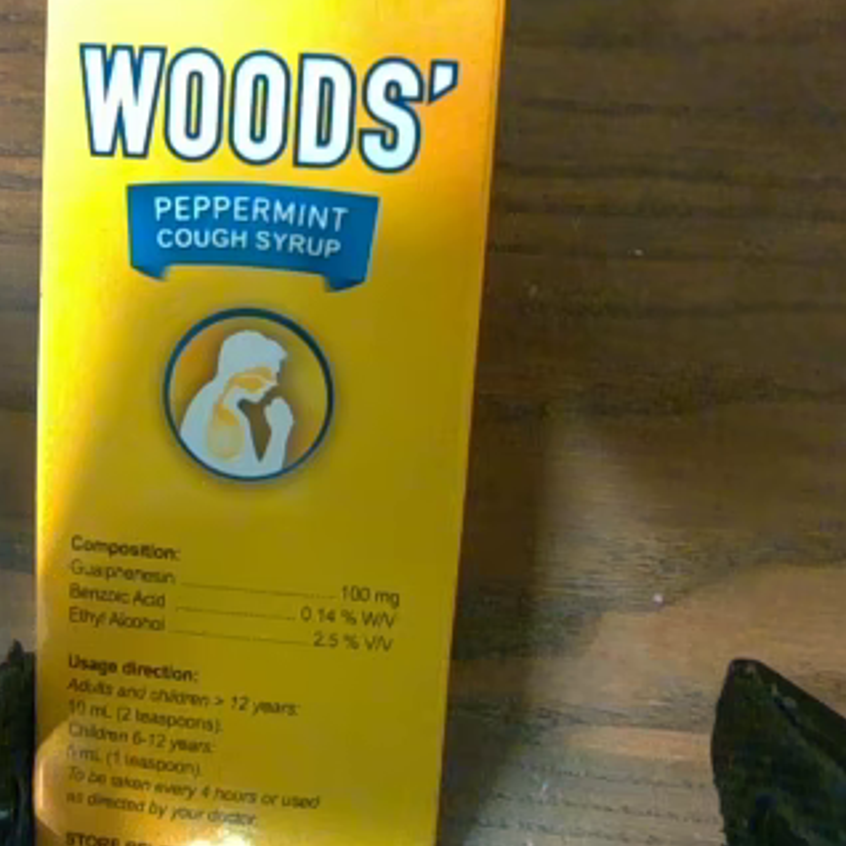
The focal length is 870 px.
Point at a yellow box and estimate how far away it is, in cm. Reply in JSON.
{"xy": [272, 67], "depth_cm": 7.4}
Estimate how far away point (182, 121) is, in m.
0.075
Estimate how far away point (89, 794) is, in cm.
8.5
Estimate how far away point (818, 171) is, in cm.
12.4
